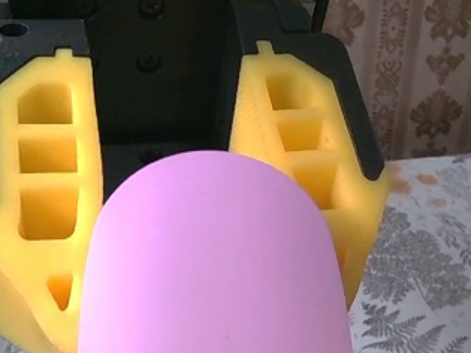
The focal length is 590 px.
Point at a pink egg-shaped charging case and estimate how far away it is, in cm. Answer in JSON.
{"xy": [216, 350], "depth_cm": 7.9}
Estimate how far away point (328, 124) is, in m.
0.12
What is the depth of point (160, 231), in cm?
8.9
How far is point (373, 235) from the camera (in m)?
0.11
